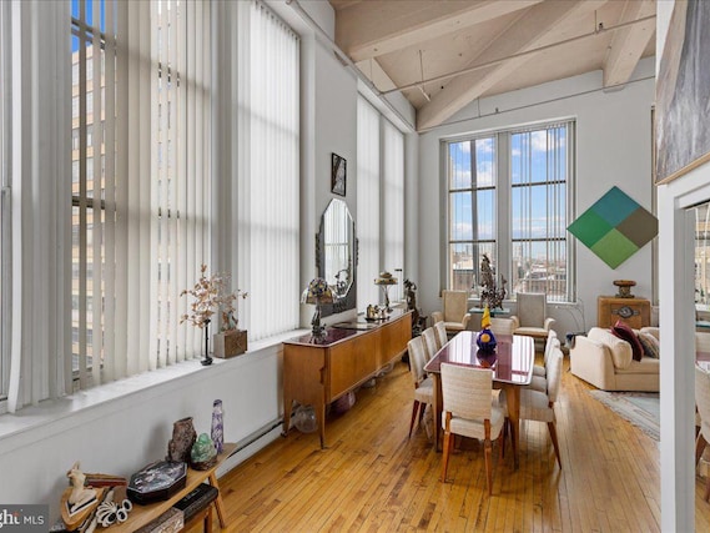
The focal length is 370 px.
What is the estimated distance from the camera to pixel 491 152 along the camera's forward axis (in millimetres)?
8455

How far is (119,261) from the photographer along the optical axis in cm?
260

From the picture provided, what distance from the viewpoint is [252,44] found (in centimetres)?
391

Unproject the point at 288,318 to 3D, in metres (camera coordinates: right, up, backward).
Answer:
(-0.80, -0.64, -4.48)

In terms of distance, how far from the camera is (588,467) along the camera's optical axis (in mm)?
3204

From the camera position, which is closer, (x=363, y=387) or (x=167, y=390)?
(x=167, y=390)

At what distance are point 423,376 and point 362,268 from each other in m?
2.92

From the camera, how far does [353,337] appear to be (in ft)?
13.8

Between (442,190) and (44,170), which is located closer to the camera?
(44,170)

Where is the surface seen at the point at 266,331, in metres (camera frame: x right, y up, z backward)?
(-0.97, -0.72, -4.07)

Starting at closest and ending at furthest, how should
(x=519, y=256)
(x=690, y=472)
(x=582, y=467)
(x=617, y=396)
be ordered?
(x=690, y=472) < (x=582, y=467) < (x=617, y=396) < (x=519, y=256)

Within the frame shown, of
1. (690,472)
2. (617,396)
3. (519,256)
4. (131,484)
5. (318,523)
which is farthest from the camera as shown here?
(519,256)

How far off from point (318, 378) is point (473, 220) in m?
6.33

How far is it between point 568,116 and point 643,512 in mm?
7399

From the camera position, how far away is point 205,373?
293 cm

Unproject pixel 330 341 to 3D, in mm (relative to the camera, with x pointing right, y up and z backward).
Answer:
(-263, -804, -3949)

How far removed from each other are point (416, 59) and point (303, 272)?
452cm

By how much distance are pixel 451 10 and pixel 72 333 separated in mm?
5153

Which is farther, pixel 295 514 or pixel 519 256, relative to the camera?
pixel 519 256

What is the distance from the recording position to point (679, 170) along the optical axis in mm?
1510

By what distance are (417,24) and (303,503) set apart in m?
5.41

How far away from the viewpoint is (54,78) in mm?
2182

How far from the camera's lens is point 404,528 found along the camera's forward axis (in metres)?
2.47
